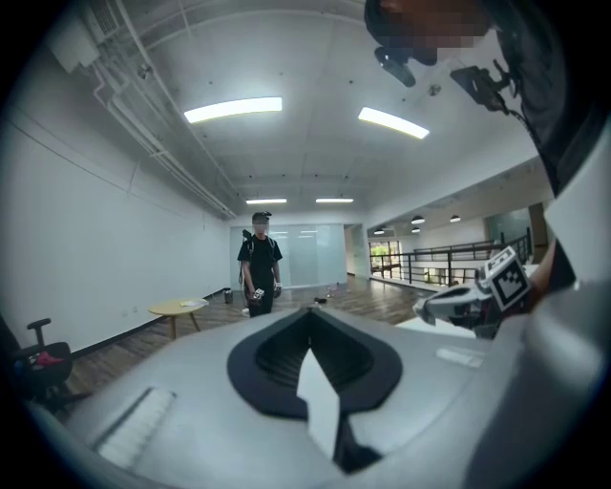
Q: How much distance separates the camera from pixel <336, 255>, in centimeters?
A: 511.9cm
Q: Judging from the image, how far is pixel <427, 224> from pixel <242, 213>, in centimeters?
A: 686.4cm
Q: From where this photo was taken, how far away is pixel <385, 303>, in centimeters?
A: 263.4cm
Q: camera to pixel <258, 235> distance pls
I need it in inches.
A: 59.4in
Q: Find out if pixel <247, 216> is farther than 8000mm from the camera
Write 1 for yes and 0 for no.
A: 0
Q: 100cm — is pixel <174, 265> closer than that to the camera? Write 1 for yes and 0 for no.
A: 0
